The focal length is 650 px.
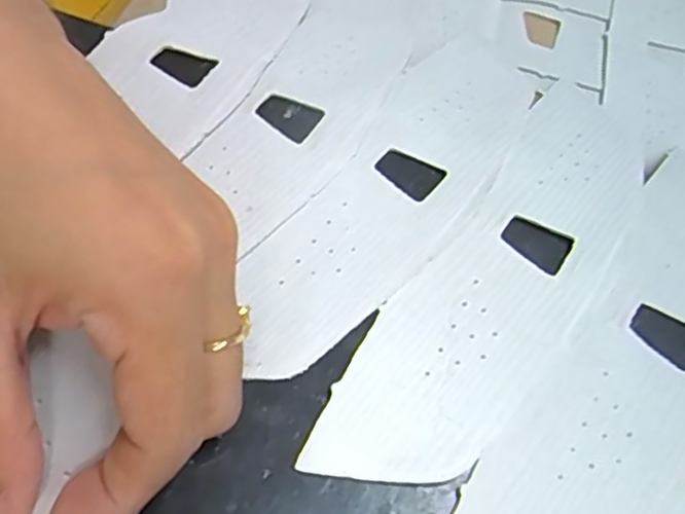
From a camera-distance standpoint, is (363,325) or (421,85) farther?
(421,85)

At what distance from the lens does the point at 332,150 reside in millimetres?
229

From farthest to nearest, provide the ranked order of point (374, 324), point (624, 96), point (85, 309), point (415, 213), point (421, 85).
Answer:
1. point (624, 96)
2. point (421, 85)
3. point (415, 213)
4. point (374, 324)
5. point (85, 309)

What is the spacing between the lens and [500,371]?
19.6 cm

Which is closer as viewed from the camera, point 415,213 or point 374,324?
point 374,324

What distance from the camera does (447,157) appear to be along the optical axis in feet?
0.770

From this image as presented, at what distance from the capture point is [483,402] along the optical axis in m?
0.190

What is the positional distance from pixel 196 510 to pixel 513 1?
0.869ft

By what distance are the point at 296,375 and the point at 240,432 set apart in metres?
0.022

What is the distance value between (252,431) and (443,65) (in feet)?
0.559

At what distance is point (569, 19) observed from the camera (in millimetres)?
315

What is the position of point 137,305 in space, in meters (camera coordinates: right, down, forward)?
(-0.039, 0.009, 0.125)

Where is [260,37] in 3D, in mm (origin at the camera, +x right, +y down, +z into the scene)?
(-33, -88, 261)

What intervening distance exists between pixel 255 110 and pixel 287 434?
11.6 centimetres

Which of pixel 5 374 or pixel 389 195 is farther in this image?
pixel 389 195

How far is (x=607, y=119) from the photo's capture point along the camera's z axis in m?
0.273

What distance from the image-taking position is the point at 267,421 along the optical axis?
0.183 meters

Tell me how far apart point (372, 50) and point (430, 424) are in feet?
0.516

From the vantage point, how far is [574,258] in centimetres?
21.8

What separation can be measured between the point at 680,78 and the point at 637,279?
13.9 cm

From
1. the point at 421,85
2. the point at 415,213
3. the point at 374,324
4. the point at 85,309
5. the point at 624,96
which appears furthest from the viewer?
the point at 624,96

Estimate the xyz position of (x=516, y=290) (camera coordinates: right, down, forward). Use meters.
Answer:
(0.056, 0.011, 0.211)

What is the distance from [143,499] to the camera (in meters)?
0.144
